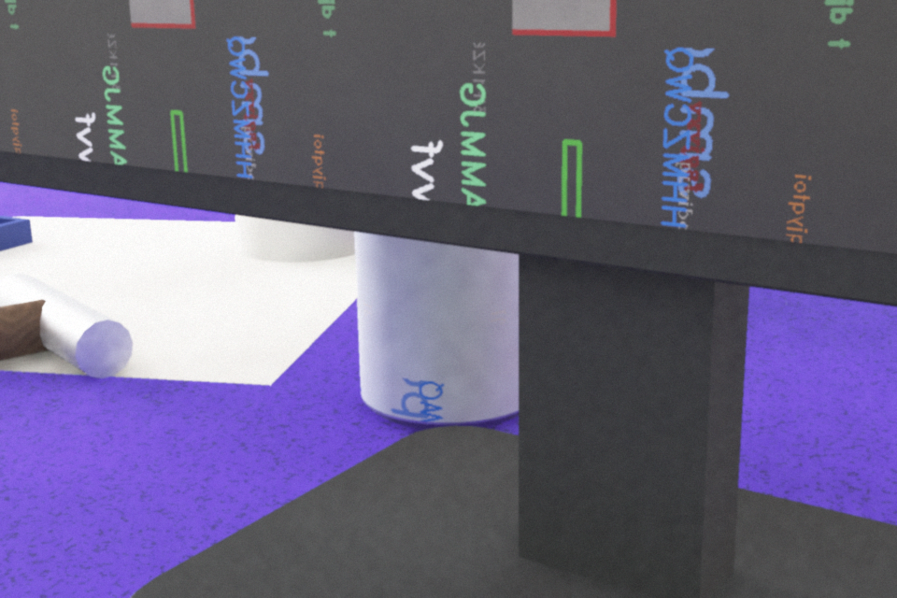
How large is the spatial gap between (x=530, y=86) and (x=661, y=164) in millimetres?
39

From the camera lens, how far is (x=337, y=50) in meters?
0.314

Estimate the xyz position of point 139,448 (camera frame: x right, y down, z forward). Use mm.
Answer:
(-117, 57, 439)

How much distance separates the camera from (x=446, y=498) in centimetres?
37.1

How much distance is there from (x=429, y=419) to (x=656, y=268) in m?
0.188

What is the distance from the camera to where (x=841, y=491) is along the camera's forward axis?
0.394 metres

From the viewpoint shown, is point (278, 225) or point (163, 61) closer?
point (163, 61)

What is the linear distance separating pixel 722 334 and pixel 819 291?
0.038 metres

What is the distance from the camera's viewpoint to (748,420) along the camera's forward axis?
457mm

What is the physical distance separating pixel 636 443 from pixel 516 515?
0.070 m

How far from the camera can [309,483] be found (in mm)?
407

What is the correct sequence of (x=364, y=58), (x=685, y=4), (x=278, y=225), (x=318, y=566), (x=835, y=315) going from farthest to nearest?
(x=278, y=225), (x=835, y=315), (x=318, y=566), (x=364, y=58), (x=685, y=4)

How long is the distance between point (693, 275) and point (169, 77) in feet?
0.576

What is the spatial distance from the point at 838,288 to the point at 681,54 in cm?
6.2

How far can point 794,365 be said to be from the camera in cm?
51.7

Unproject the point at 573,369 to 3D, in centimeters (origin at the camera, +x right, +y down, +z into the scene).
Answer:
(3.3, 1.9, 30.8)

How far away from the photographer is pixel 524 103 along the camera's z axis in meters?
0.285

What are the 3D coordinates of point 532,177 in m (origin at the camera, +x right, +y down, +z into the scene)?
(0.021, -0.030, 0.289)

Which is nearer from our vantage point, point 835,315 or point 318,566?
point 318,566

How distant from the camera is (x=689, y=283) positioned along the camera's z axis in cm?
28.3

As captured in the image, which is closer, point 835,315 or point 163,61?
point 163,61

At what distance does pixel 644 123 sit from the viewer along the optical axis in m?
0.269

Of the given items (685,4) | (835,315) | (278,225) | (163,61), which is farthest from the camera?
(278,225)
